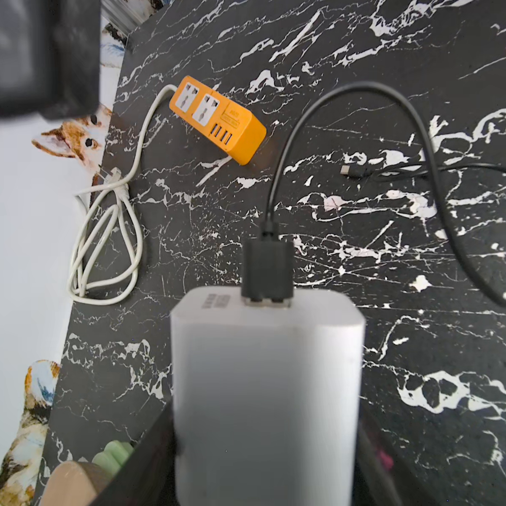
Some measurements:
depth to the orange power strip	13.1 inches.
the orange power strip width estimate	1.9 inches.
